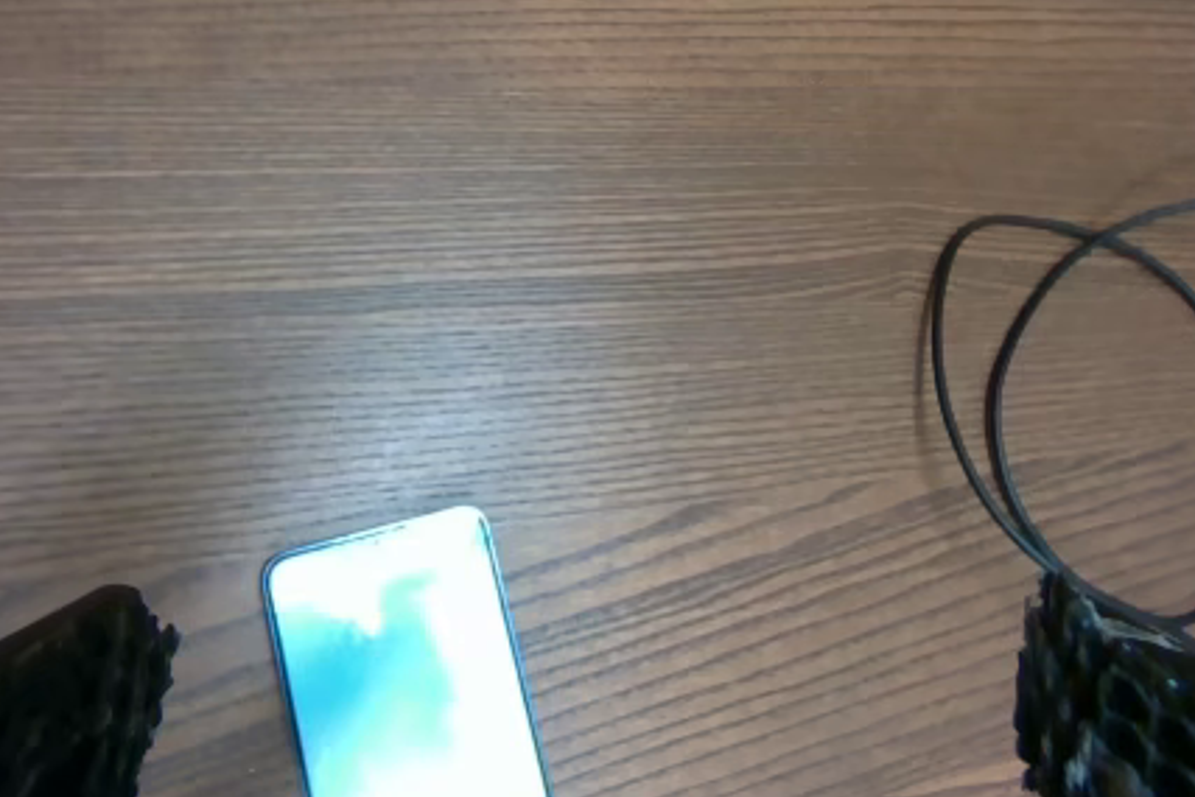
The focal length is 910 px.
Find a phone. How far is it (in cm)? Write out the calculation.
Pixel: (390, 619)
Opposite edges: (288, 707), (518, 656)
Apparent size = √((518 - 288)² + (707 - 656)²) = 236 px
True size ≈ 7.5 cm
Depth = focal length · true size / apparent size = 910 · 7.5 / 236 = 28.9 cm
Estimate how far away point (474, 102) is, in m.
0.367
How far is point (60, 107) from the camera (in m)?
0.315
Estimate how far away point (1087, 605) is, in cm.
8.7
